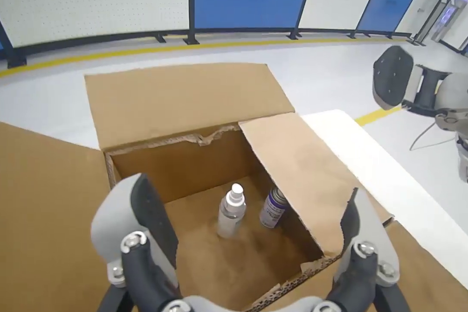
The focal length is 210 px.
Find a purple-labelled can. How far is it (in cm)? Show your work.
Location: (274, 210)
Endpoints: (264, 202), (282, 214)
Size in pixels = sqrt((282 - 264)**2 + (214 - 202)**2) = 22 px
Actual size ~ 3.6 cm
Distance from the camera = focal length * actual size / size in pixels = 210 * 3.6 / 22 = 34.4 cm
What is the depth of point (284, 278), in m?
0.346
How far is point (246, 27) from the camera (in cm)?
225.3
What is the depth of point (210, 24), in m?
2.039
